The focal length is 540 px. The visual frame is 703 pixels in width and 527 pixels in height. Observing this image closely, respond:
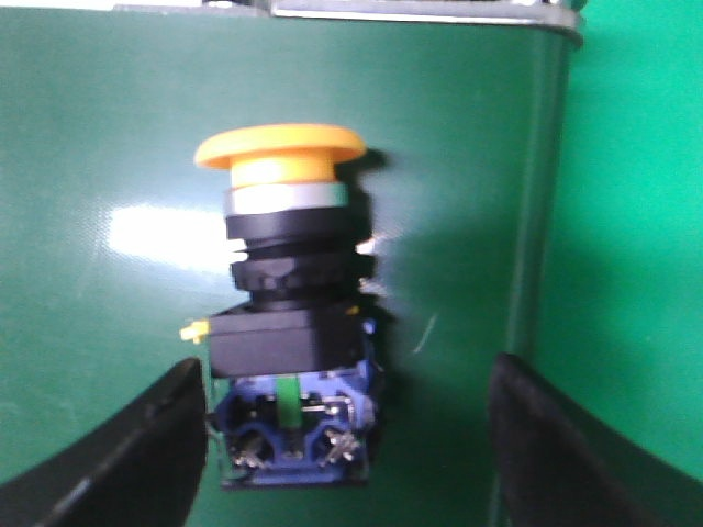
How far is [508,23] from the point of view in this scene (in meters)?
0.144

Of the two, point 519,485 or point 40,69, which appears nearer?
point 519,485

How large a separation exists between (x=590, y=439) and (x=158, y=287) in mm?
121

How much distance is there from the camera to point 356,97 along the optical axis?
149mm

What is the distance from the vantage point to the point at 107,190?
159 mm

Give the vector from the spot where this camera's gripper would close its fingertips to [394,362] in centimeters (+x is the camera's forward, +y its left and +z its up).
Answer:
(2.9, -1.0, 0.2)

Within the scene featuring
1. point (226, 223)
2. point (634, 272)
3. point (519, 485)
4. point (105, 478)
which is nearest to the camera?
point (105, 478)

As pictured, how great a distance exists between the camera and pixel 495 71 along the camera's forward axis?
144 mm

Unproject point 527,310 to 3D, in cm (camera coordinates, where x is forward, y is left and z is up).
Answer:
(14.4, -4.8, -1.6)

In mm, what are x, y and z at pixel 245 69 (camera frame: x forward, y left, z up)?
(154, 29, 51)

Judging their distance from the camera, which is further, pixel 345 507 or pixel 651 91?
pixel 651 91

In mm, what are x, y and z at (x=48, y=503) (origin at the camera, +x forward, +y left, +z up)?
(70, 39, -33)

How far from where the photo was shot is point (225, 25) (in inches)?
6.10

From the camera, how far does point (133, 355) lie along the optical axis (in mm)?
157

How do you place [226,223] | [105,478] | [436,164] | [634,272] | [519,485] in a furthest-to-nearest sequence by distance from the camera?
[634,272] > [436,164] > [226,223] > [519,485] > [105,478]

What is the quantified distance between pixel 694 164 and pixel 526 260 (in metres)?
0.104

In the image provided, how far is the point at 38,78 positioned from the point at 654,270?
215mm

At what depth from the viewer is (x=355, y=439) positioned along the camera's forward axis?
0.115 meters

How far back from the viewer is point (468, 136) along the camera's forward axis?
145mm

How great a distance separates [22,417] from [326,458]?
0.339 feet

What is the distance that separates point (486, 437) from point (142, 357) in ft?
0.321

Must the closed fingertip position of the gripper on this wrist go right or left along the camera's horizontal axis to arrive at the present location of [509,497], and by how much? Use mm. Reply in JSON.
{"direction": "right", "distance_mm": 31}

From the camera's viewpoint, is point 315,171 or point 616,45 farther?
point 616,45

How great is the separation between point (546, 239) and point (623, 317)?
0.243 ft

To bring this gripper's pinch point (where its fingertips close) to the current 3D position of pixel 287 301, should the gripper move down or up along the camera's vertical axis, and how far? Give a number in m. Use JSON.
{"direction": "up", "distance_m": 0.021}

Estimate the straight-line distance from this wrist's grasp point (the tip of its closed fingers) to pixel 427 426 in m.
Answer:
0.036

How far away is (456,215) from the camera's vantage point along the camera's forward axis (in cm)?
14.5
